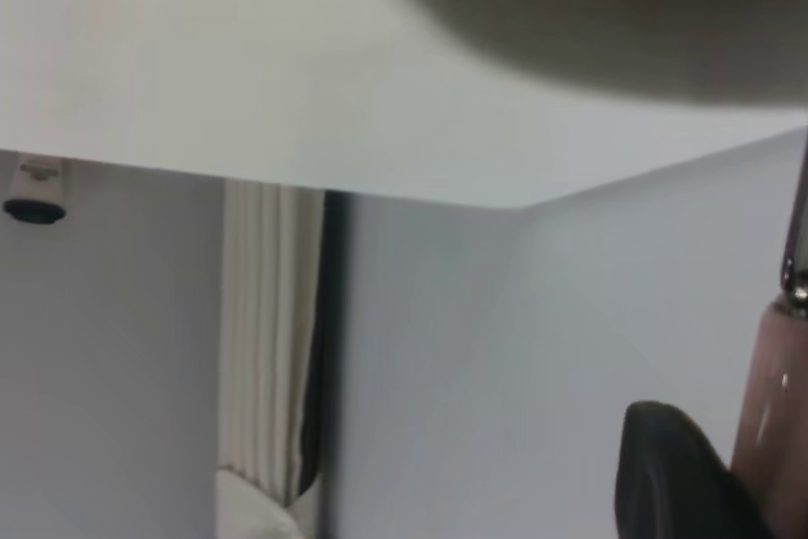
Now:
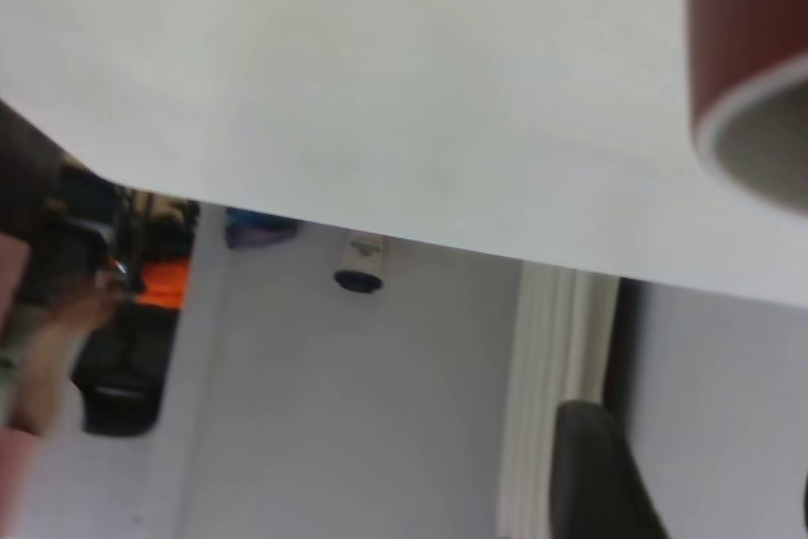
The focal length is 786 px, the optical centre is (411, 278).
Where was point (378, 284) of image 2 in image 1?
[60, 214]
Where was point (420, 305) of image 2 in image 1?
[114, 234]
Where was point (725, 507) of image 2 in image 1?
[435, 408]
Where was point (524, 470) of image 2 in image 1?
[243, 398]
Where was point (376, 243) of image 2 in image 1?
[53, 166]
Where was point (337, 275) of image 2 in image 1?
[8, 205]
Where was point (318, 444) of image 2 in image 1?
[3, 401]
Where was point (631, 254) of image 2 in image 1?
[334, 167]
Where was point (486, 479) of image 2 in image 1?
[205, 411]
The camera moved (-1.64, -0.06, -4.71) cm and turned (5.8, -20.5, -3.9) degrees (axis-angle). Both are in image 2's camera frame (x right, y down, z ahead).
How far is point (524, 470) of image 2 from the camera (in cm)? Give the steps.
Match in image 1: (243, 398)
Lens distortion: small
With the camera's turn undone = (243, 398) rotated by (-5.8, 20.5, 3.9) degrees = (516, 477)
Parallax in x = 516 - 524 = -8 px, too small to triangulate
Depth by eye ≈ 118.9 cm
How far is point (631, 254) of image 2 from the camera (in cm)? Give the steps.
Match in image 1: (334, 167)
Lens distortion: small
With the camera's turn undone = (334, 167) rotated by (-5.8, 20.5, 3.9) degrees = (625, 251)
Parallax in x = 625 - 631 = -6 px, too small to triangulate
Depth by eye ≈ 55.2 cm
